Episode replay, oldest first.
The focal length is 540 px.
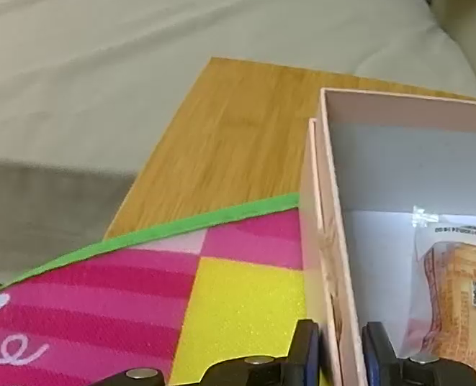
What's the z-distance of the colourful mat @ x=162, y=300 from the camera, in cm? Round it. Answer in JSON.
{"result_cm": 21}

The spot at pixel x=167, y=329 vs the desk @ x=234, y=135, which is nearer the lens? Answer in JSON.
{"result": "spot at pixel x=167, y=329"}

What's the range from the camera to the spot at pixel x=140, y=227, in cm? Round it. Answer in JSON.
{"result_cm": 26}

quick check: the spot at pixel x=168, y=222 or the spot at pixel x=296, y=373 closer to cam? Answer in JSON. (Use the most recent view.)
{"result": "spot at pixel x=296, y=373"}

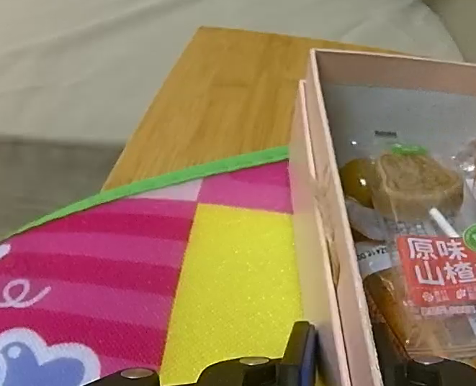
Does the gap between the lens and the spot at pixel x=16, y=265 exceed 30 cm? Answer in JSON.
{"result": false}

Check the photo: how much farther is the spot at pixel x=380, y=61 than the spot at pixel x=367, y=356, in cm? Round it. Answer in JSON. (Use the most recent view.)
{"result_cm": 12}

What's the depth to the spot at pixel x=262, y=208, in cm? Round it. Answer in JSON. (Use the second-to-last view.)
{"result_cm": 26}

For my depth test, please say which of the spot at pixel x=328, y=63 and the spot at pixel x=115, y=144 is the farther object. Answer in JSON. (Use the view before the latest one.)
{"result": "spot at pixel x=328, y=63"}

